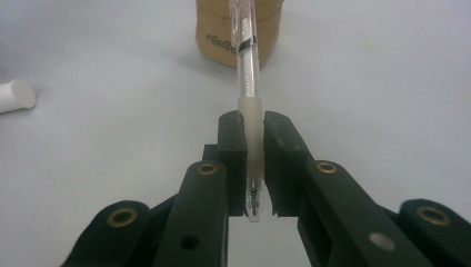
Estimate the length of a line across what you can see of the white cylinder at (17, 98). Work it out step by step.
Actual span ≈ 2.5 cm
Opposite edges: (14, 80), (19, 109)
Span in pixels = sqrt((19 - 14)^2 + (109 - 80)^2) = 29 px
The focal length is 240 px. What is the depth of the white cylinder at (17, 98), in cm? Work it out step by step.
Distance from the camera = focal length * actual span / span in pixels = 240 * 2.5 / 29 = 20.7 cm
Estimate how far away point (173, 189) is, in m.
0.187
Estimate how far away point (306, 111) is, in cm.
22.0
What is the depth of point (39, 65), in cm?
25.8
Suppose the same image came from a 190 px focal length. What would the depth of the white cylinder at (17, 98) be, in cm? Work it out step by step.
Distance from the camera = focal length * actual span / span in pixels = 190 * 2.5 / 29 = 16.4 cm
